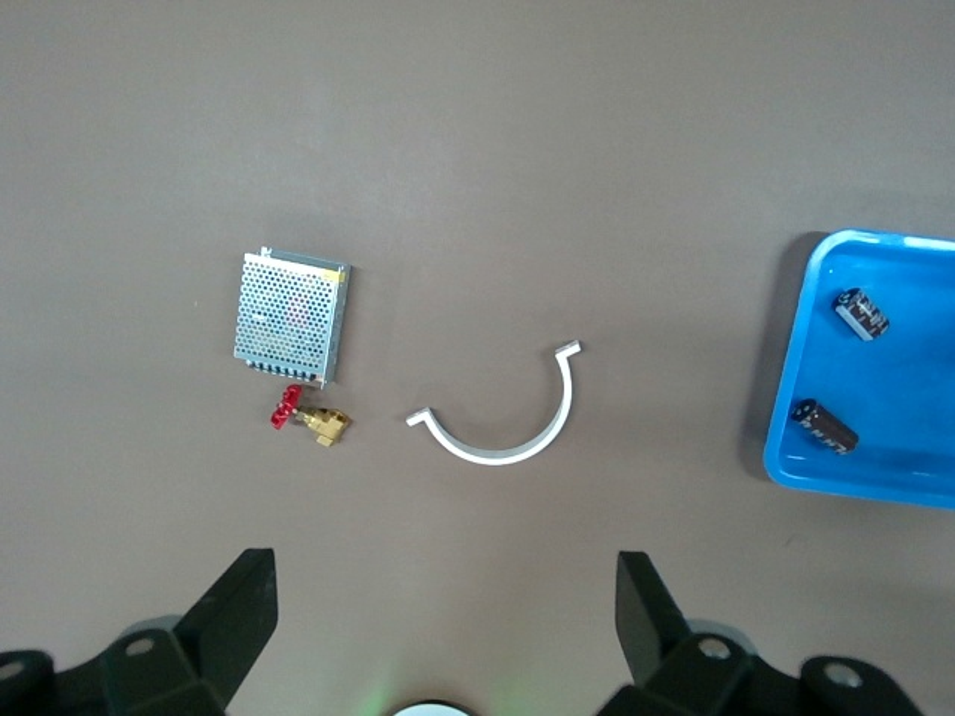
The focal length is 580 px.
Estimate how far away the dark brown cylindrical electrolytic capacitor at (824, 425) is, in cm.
55.6
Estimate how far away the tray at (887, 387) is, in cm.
57.8
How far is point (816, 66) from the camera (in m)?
0.542
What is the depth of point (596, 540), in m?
0.652
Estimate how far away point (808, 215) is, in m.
0.568
